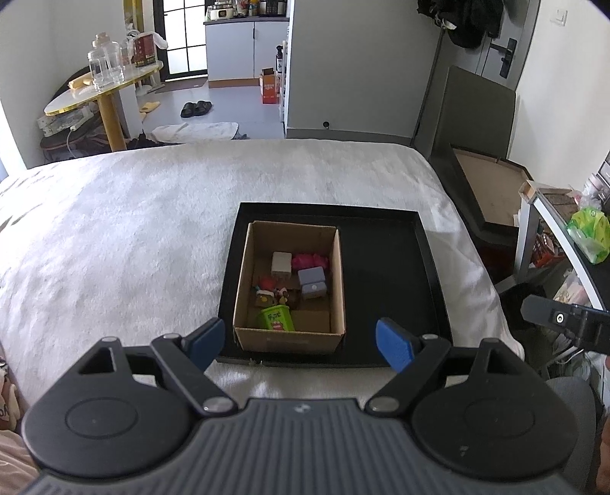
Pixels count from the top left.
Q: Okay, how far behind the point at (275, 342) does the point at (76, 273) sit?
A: Roughly 0.111 meters
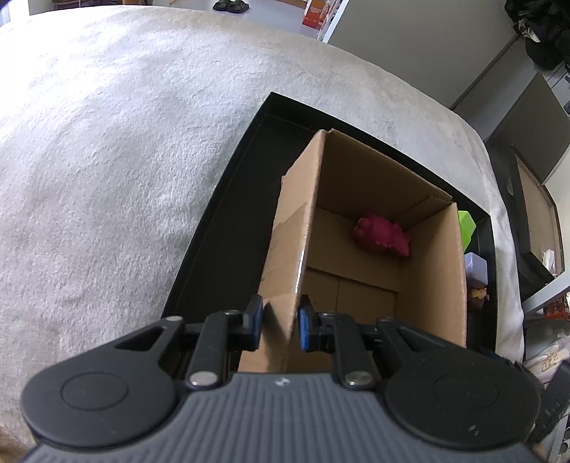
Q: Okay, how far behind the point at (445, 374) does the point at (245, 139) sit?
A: Roughly 0.199 meters
